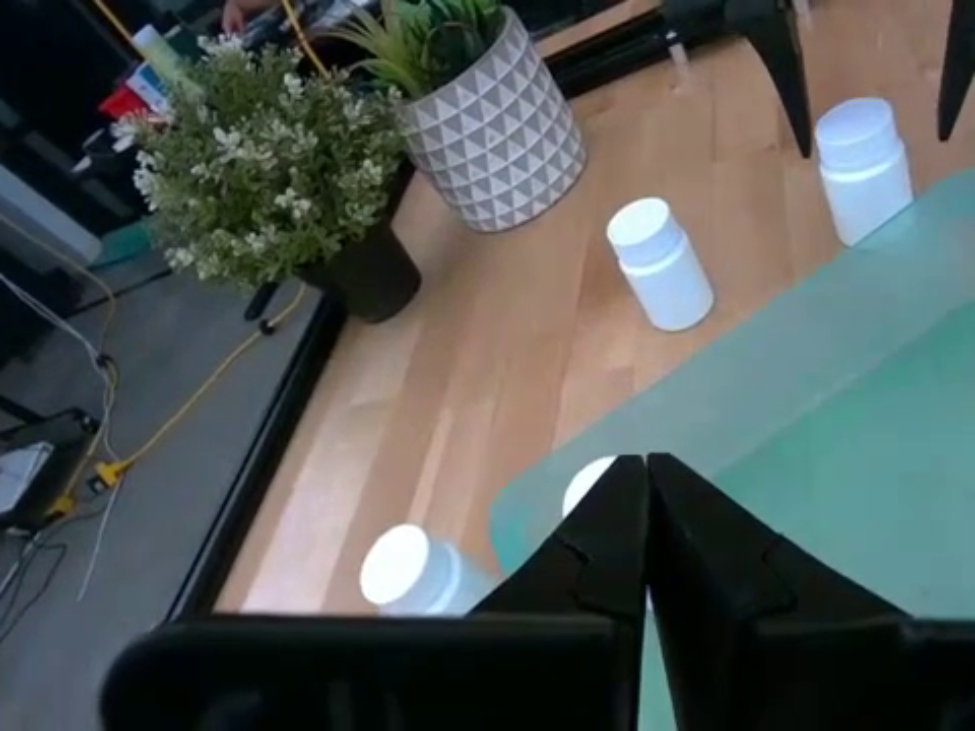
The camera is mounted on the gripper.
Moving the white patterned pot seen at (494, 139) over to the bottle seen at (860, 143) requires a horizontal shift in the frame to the right.
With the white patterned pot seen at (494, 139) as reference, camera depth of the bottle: closer.
